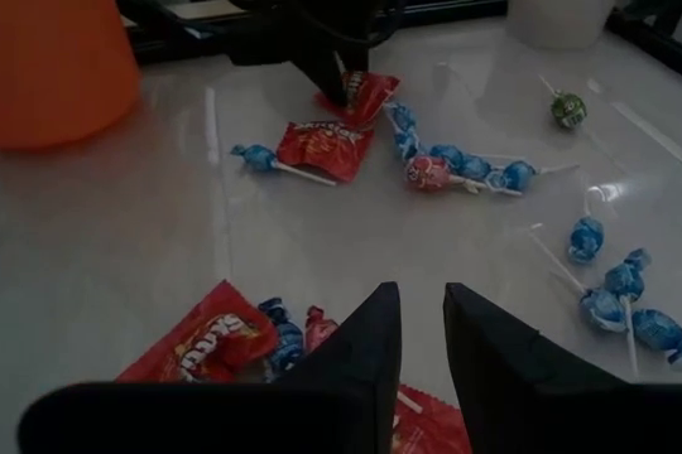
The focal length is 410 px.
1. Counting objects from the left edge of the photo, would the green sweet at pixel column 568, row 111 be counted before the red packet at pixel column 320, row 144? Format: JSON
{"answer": "no"}
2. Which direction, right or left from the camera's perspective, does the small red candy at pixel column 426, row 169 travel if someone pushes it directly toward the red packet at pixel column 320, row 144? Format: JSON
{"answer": "left"}
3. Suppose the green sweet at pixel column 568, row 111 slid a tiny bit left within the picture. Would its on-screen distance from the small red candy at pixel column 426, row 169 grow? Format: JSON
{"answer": "no"}
